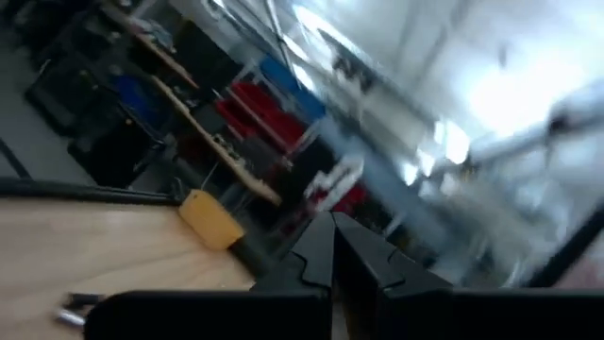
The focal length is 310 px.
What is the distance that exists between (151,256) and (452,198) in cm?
393.7

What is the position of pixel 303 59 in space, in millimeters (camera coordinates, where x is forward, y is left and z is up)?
(3997, 7, 1476)

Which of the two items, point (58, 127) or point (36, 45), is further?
point (36, 45)

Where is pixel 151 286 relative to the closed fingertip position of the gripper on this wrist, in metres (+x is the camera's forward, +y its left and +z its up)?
(0.320, 0.226, -0.142)

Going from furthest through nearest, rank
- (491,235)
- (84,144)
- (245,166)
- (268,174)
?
(491,235) > (268,174) > (245,166) > (84,144)

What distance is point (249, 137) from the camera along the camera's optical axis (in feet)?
11.33

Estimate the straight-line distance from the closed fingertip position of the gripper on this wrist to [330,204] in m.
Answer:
2.62

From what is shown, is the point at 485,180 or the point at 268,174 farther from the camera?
the point at 485,180

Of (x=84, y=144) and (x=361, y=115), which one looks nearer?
(x=84, y=144)

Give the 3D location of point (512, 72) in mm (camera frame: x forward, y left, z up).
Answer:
(2599, -1796, 863)

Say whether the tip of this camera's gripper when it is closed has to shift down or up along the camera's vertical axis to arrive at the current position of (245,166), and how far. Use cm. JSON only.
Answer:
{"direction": "up", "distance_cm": 7.7}

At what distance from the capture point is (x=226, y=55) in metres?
3.91

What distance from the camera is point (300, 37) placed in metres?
4.02

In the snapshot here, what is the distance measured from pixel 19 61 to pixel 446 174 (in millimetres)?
4605

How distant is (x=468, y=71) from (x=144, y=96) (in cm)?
327.6

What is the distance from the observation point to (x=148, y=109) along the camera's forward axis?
314.5cm

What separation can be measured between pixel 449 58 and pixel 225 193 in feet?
8.46

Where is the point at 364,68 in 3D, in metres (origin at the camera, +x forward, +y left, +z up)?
(3.891, -0.776, 1.329)

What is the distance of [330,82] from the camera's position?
396.1 centimetres

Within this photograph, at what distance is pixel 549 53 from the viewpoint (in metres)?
2.27

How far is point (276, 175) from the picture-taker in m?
3.67

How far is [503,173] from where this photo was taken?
12.137ft

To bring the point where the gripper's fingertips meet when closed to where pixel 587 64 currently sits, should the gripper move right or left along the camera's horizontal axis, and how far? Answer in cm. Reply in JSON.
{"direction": "right", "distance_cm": 200.4}

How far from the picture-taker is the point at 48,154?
6.702 feet

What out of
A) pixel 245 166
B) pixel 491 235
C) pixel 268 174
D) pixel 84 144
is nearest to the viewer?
pixel 84 144

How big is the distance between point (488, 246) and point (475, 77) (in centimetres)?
206.7

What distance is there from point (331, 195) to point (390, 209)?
1462 millimetres
